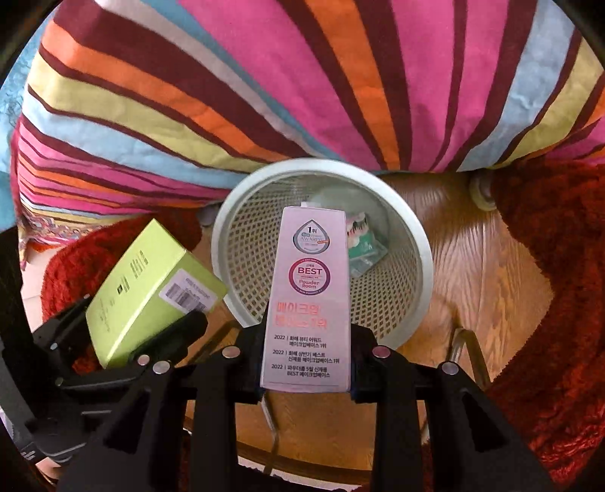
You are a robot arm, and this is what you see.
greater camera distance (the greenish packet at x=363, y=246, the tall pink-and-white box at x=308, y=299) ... the greenish packet
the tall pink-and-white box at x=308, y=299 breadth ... 3.1 centimeters
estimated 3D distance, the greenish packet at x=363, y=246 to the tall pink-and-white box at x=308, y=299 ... 32.3 centimeters
